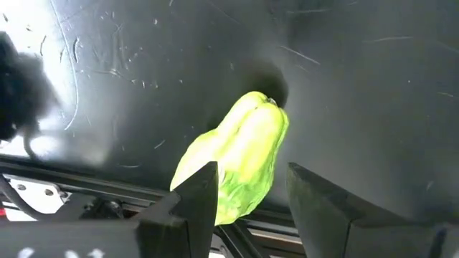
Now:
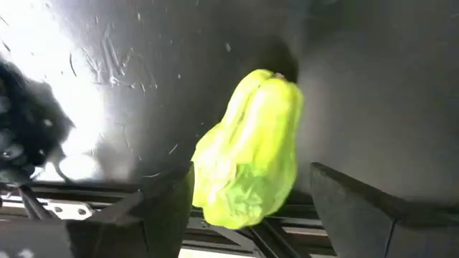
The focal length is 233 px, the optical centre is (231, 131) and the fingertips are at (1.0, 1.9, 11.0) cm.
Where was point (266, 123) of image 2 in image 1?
[257, 140]
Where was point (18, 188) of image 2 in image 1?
out of view
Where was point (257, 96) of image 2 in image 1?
[253, 115]
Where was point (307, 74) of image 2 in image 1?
[292, 101]
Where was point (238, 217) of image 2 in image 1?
[218, 216]
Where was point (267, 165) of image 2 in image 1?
[251, 174]
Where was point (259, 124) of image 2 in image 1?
[251, 140]
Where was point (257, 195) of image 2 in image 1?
[237, 199]
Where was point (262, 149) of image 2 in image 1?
[250, 161]
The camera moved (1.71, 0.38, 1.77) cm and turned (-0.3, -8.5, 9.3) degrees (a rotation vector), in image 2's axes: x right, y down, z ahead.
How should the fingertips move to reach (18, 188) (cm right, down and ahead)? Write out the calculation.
Same point in image 1: out of view, so can't triangulate
Depth ~ 22.3 cm
Right of the camera ~ -20.7 cm
Down from the camera ~ 5.5 cm
Offset = (right, down, depth) - fingertips = (-20.7, 5.5, 22.3) - (1.0, 1.9, 11.0) = (-21.7, 3.6, 11.3) cm
Between the fingers? no
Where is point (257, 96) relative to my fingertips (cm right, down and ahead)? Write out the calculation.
Same point in image 1: (253, 115)
Lens distortion: small
Without the rotation = (253, 115) rotated by (0.3, 8.5, -9.3) degrees = (285, 107)
Shift in x = 285 - 257 = 28 px
Pixels from centre = 285 - 231 = 54 px
Depth = (focal length * move right - pixels from centre * move ahead) / shift = (233 * 1.71 - 54 * 1.77) / 28 = (398.43 - 95.58) / 28 = 302.85 / 28 = 10.8 cm
Right of the camera = (x - centre x) * depth / focal length = (257 - 231) * 10.8 / 233 = 1.2 cm
Down from the camera = (y - centre y) * depth / focal length = (96 - 131) * 10.8 / 233 = -1.6 cm
Offset = (right, down, depth) - fingertips = (1.2, -1.6, 10.8) - (1.0, 1.9, 11.0) = (0.2, -3.5, -0.2) cm
Between the fingers? no
